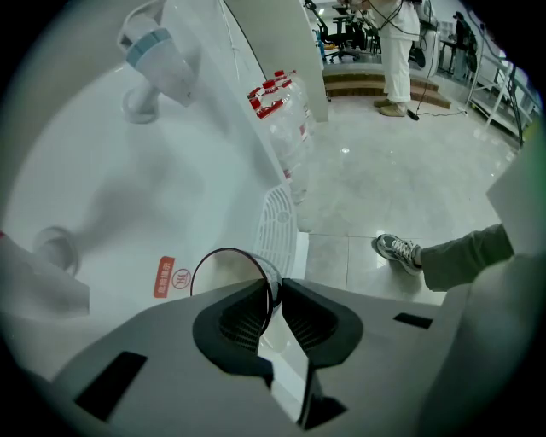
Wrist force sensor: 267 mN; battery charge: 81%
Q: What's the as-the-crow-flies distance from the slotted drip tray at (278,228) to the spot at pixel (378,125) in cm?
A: They're about 131.6 centimetres apart.
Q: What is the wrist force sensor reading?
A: 267 mN
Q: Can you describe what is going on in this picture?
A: A gripper with black fingertips is holding a cup next to a white appliance that has a red label on it. Beyond it is a room with a shiny pale floor, where large clear bottles with red caps stand near the appliance. A person in white trousers stands in the background, and another person's leg and shoe can be seen on the right.
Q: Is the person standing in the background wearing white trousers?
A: Yes, the person standing in the background has white trousers on.
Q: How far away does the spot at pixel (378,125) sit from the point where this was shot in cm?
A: 76.4 centimetres or so.
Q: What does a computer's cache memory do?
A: It keeps frequently used data close to the processor so it can be reached quickly.
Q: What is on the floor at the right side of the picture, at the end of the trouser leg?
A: It is a person's shoe, a grey sneaker.
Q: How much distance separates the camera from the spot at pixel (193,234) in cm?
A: I'd estimate 12.1 centimetres.
